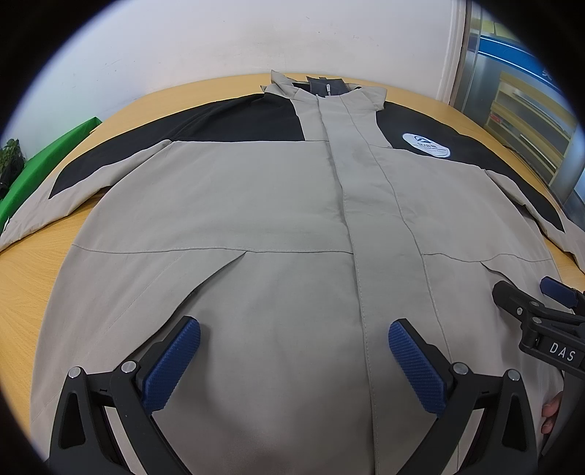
Which of the spot at x=289, y=400 and the spot at x=463, y=122 is at the greater distance from the camera? spot at x=463, y=122
Tell me: the spot at x=291, y=380 or the spot at x=456, y=194, which is nearer the camera? spot at x=291, y=380
For this image, determine the depth of the spot at x=233, y=199. Answer in cm. Just the number. 17.4
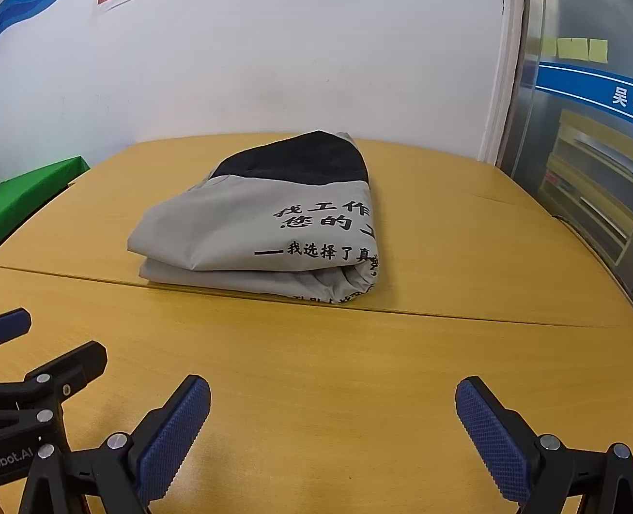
Which of the spot at x=431, y=358 and the spot at x=172, y=225 is at the greater distance from the camera? spot at x=172, y=225
Tell me: the spot at x=579, y=328 or the spot at x=342, y=369, which is nearer the camera? spot at x=342, y=369
For this image, determine the depth of the spot at x=248, y=383. Answer in cm. Just the number. 21.9
